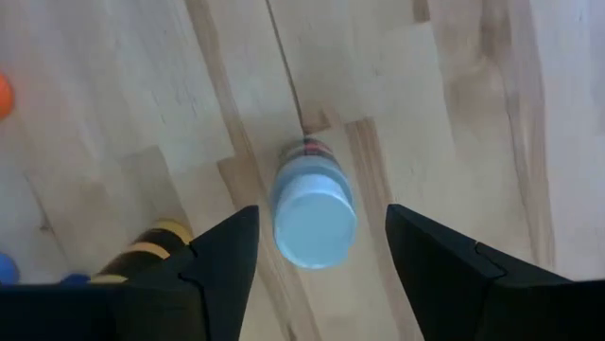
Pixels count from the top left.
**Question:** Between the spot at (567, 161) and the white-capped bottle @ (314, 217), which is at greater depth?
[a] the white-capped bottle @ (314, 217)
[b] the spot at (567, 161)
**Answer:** [b] the spot at (567, 161)

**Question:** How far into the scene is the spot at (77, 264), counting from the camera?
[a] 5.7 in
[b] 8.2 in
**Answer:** [b] 8.2 in

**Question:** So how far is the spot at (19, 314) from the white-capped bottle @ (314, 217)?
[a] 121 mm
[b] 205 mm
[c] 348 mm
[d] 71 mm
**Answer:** [d] 71 mm

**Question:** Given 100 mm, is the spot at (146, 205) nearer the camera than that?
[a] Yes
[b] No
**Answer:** [b] No

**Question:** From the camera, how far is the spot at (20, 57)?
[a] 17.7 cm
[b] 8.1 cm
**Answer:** [a] 17.7 cm

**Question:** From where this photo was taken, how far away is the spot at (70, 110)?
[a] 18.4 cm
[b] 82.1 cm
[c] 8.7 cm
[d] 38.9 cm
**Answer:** [a] 18.4 cm

